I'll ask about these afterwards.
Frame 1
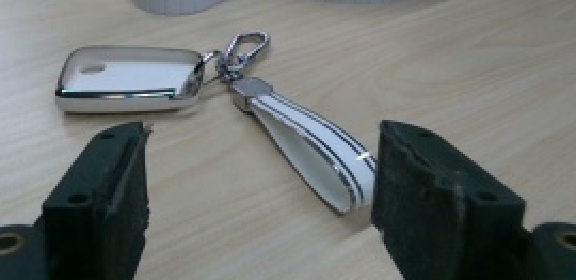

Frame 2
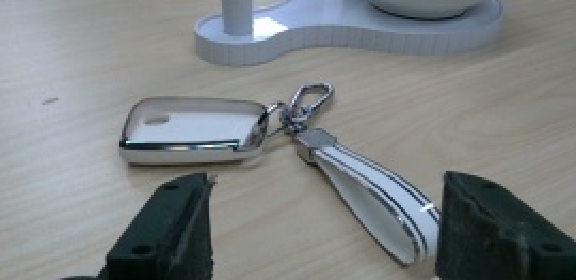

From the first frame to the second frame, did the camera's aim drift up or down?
Up.

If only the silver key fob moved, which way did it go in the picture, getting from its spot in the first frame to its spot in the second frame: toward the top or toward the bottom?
Toward the bottom.

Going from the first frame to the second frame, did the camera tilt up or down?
Up.

